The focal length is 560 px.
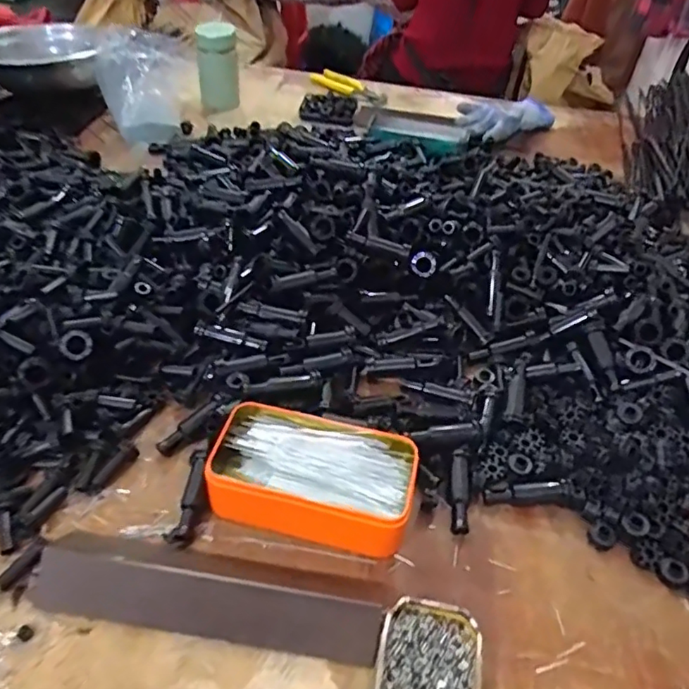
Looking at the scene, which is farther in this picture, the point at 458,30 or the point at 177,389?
the point at 458,30

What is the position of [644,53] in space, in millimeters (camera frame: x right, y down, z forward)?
(793, -767, 1484)

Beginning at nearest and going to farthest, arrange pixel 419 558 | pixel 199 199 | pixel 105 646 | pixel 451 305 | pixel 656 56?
pixel 105 646 < pixel 419 558 < pixel 451 305 < pixel 199 199 < pixel 656 56

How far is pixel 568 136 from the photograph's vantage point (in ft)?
3.078

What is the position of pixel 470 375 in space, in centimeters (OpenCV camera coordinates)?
(11.8, 2.9, 52.9)

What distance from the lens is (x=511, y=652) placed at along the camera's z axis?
0.361 meters

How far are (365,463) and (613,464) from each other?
0.634ft

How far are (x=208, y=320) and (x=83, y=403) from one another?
0.419ft

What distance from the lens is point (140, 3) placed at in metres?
2.095

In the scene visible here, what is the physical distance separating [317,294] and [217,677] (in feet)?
1.054

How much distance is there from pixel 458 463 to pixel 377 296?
187 millimetres

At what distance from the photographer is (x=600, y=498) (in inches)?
16.74

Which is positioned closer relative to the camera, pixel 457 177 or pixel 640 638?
pixel 640 638

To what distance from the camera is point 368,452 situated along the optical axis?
1.394 feet

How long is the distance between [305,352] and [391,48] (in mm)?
1480

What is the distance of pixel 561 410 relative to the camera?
1.554 feet

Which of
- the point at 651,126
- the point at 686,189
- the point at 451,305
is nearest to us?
the point at 451,305

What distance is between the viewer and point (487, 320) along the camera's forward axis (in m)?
0.555

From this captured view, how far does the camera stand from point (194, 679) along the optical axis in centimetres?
33.8

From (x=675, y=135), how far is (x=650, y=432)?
66.5cm

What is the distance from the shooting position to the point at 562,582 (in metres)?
0.395

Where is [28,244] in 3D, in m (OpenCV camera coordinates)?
(-0.310, -0.098, 0.551)

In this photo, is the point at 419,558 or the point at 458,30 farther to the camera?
the point at 458,30
